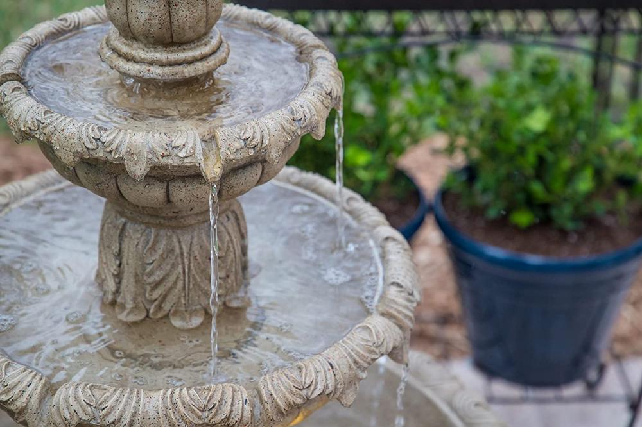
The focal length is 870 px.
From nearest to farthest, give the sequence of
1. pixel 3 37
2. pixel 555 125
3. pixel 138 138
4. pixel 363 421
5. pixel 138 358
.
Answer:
pixel 138 138 < pixel 138 358 < pixel 363 421 < pixel 555 125 < pixel 3 37

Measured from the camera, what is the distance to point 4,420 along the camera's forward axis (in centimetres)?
253

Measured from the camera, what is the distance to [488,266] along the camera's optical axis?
334 cm

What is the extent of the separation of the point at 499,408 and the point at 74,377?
94.1 inches

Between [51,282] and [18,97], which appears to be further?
[51,282]

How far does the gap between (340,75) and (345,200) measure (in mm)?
546

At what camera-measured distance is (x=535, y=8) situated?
10.5 ft

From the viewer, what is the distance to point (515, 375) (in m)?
3.66

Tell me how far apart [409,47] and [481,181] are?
0.73 meters

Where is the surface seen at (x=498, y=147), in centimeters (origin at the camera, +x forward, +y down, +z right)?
(347, -26, 71)

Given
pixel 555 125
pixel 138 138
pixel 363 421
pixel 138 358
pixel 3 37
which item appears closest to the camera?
pixel 138 138

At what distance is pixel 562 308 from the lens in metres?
3.38

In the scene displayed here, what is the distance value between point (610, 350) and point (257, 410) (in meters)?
2.66

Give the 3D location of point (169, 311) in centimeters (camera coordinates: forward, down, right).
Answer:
(201, 23, -35)

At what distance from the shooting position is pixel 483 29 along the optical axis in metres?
3.72

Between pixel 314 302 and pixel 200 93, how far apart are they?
0.58m

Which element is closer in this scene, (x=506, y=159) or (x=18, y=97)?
(x=18, y=97)

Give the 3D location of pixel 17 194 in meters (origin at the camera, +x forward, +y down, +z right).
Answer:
(2.30, -0.05, -0.80)

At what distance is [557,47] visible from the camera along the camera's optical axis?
3537 mm

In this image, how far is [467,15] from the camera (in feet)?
11.7

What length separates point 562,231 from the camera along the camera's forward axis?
3.53m

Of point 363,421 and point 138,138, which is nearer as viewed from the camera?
point 138,138

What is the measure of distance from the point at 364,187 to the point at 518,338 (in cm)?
87
